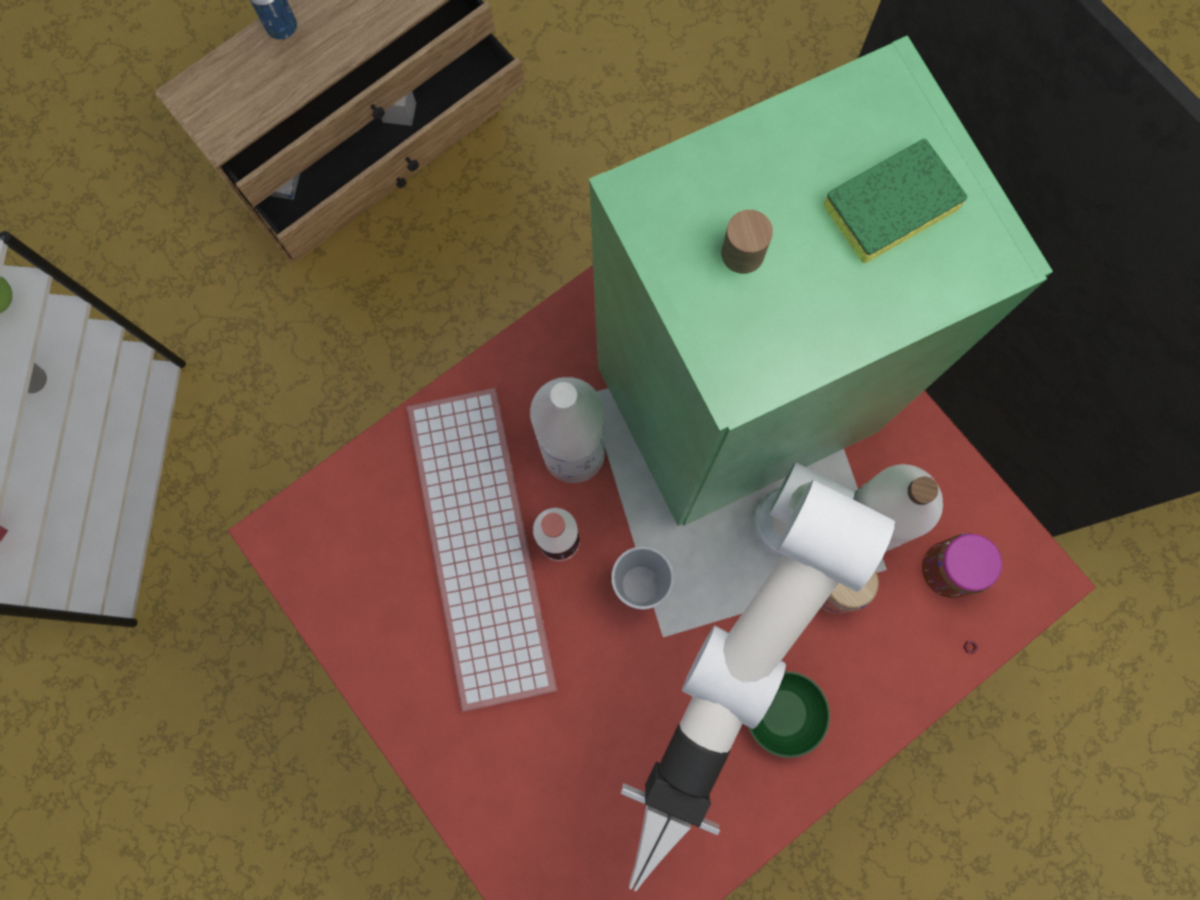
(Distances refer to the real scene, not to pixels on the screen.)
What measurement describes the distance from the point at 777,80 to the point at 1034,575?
64.94 inches

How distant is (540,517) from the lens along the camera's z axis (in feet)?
4.353

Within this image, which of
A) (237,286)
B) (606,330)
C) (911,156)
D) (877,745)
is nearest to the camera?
(911,156)

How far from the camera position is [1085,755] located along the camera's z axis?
2272 millimetres

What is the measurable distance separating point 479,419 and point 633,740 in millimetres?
491

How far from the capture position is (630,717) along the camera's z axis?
1.392 m

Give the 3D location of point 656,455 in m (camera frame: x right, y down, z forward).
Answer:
(0.073, 0.007, 1.324)

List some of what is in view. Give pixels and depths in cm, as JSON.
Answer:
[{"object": "cup", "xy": [642, 577], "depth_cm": 142.6}, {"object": "cylinder", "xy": [746, 241], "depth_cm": 85.8}]

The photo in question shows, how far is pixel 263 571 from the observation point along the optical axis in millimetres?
1440

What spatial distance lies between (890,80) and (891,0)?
1.872 ft

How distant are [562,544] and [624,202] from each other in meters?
0.529

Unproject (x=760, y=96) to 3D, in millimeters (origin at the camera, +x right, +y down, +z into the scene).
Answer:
(408, -899, 2622)

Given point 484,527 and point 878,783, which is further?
point 878,783

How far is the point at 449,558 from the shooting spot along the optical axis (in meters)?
1.423

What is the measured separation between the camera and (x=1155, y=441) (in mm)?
1556

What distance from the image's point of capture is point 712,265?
35.66 inches

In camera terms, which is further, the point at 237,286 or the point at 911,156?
the point at 237,286

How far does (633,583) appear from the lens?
1.425 metres
